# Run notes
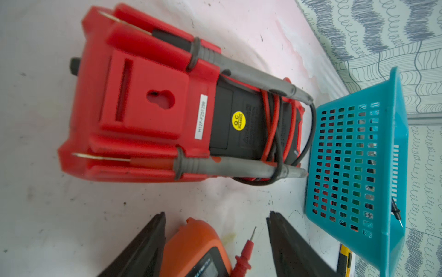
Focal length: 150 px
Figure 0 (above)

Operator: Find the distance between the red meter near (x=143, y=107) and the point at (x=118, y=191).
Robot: 7 cm.
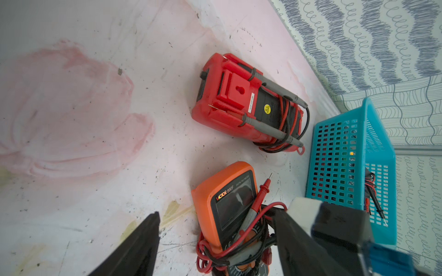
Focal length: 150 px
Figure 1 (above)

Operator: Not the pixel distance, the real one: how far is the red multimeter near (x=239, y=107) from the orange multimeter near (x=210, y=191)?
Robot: 9 cm.
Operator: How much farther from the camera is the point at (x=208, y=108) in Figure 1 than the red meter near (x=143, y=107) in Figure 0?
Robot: 10 cm.
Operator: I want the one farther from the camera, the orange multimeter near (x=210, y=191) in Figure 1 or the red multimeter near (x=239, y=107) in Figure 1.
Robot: The red multimeter.
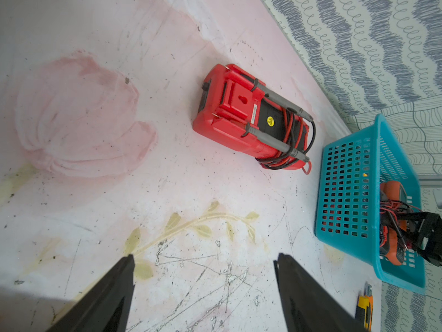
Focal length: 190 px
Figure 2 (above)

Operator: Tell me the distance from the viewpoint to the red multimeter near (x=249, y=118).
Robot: 23 cm.
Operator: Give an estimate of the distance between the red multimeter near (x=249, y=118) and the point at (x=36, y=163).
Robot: 21 cm.
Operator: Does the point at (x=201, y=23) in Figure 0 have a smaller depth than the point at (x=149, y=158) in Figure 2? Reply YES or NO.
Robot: YES.
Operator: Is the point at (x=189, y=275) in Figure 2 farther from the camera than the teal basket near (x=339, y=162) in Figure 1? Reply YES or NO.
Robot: NO.
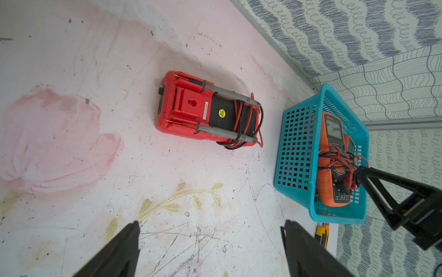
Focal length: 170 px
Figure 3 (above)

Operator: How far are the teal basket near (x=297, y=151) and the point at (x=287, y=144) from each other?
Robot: 3 cm.
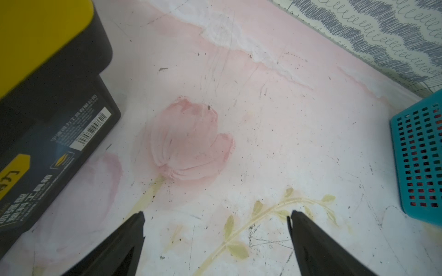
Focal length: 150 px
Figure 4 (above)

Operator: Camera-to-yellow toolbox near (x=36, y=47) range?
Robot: 7 cm.
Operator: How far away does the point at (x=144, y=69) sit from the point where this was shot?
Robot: 22 cm.
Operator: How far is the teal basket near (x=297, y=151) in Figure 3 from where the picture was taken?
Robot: 39 cm.
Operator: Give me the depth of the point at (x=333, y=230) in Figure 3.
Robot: 66 cm.
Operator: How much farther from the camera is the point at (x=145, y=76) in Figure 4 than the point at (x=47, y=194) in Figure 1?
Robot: 9 cm.
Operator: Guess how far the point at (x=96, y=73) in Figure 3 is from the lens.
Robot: 21 cm.
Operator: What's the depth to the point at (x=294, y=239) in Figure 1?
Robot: 7 cm.
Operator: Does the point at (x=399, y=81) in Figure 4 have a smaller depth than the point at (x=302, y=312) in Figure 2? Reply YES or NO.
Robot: NO.
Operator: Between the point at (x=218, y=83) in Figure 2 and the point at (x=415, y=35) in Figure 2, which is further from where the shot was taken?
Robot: The point at (x=415, y=35) in Figure 2.
